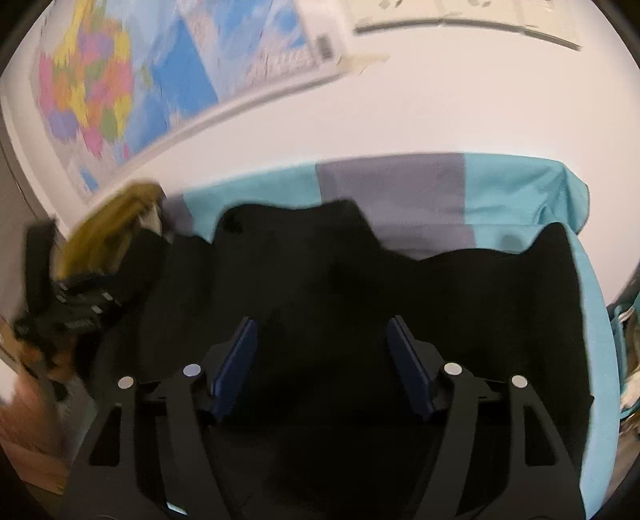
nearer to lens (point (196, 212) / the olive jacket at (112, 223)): olive jacket at (112, 223)
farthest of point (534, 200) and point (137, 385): point (534, 200)
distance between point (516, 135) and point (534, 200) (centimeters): 8
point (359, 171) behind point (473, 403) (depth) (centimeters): 23
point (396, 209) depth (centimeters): 27
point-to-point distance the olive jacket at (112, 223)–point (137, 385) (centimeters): 38
